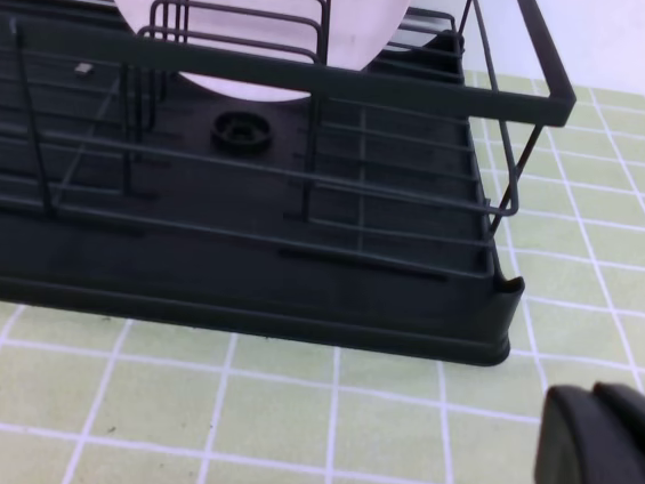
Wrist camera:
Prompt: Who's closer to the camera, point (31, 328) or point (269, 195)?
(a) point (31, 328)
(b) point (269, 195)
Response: a

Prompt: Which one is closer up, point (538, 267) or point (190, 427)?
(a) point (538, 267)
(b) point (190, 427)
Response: b

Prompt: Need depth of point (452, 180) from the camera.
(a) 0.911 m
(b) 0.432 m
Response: b

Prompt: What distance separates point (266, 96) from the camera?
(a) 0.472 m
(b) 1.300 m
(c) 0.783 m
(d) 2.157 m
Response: a

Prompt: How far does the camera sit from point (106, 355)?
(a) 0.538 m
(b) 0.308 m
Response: b

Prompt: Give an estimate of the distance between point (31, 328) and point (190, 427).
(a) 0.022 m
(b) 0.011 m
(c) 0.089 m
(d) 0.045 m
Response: c

